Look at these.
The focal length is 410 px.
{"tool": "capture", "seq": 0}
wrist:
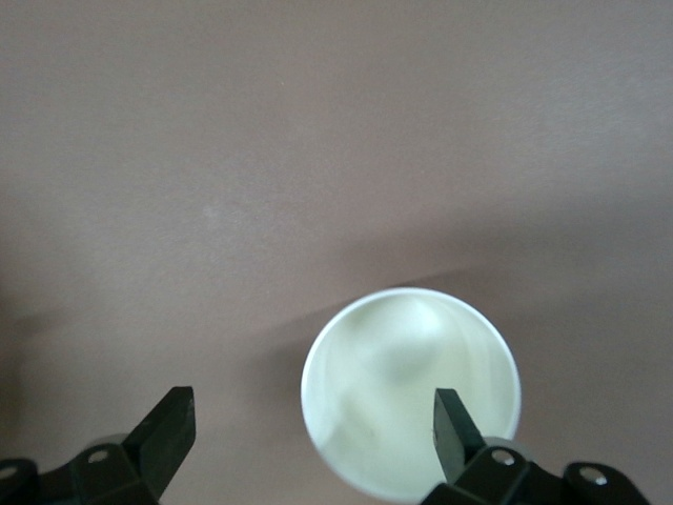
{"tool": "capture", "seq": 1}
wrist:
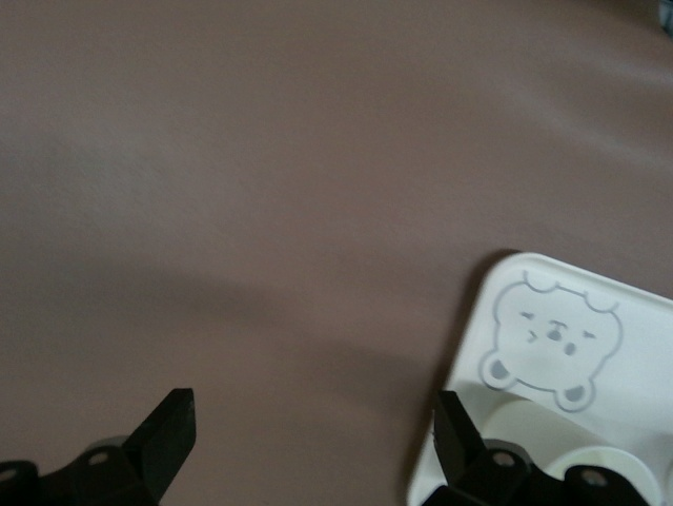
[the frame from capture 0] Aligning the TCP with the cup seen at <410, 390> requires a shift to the right.
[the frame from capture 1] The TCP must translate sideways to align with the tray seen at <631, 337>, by 22.9 centimetres right.
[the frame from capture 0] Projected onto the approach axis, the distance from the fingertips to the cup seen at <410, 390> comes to 5.5 centimetres.
